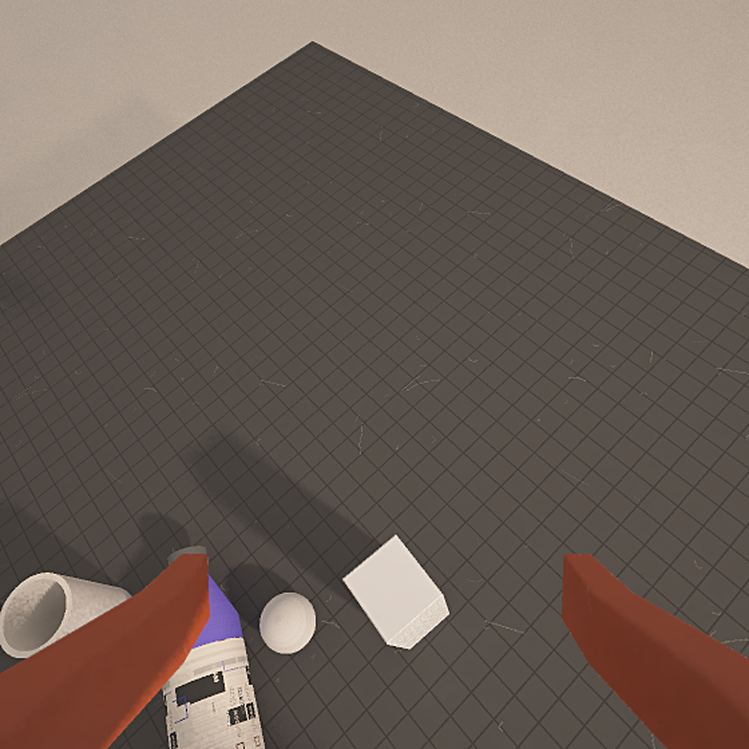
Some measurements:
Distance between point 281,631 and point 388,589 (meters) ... 0.133
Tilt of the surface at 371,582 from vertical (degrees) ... 90
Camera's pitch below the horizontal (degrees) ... 60
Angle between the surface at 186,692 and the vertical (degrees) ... 85
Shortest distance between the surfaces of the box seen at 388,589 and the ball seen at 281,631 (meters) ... 0.046
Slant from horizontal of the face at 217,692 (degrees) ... 33
